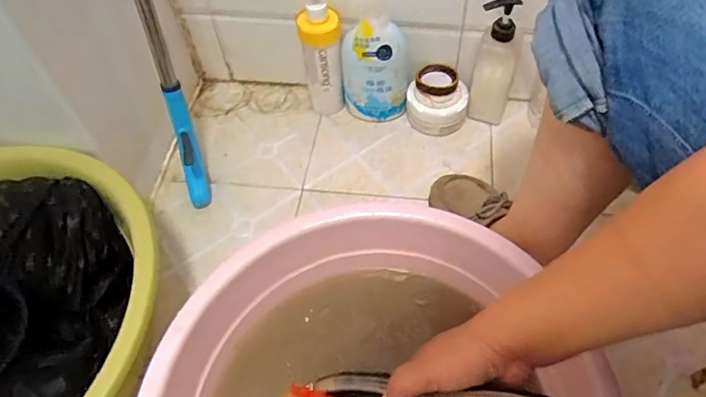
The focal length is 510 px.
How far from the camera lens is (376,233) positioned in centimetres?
58.3

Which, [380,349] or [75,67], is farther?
[75,67]

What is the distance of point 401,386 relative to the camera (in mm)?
400

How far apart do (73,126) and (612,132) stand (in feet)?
2.050

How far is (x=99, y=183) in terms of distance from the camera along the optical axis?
2.101 feet

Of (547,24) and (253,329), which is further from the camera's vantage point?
(253,329)

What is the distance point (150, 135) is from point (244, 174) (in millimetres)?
171

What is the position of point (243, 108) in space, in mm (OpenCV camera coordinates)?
(-208, -171, 961)

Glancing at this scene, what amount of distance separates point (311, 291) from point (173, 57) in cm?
60.3

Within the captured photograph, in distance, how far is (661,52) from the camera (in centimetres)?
34.6

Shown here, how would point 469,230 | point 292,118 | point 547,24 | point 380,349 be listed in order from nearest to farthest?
point 547,24 → point 469,230 → point 380,349 → point 292,118

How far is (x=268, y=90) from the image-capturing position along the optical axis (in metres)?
1.007

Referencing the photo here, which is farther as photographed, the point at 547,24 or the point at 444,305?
the point at 444,305

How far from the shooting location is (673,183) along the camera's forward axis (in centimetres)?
31.8

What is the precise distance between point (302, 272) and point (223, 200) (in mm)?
287

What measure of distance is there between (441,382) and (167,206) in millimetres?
589

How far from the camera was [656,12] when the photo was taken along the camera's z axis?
34.3 centimetres

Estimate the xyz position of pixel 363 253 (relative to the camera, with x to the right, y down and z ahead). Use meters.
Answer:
(0.013, 0.065, 0.603)

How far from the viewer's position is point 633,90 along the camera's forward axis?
36.6cm

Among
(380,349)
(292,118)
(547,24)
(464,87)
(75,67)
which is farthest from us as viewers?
(292,118)

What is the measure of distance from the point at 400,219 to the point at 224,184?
38.0 cm

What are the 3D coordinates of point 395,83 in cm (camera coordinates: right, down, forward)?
(7.3, -19.6, 84.9)

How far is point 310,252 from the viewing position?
580 mm
